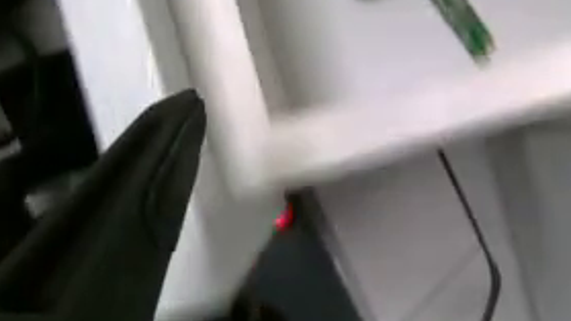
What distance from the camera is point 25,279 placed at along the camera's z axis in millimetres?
89

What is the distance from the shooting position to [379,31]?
0.328m

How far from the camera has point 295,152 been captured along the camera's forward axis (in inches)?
8.03

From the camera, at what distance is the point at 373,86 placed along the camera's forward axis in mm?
332

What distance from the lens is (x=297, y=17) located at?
1.114ft

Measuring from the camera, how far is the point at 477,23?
0.317 metres

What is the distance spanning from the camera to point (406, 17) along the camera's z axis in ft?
1.064

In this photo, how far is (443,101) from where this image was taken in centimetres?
19.8
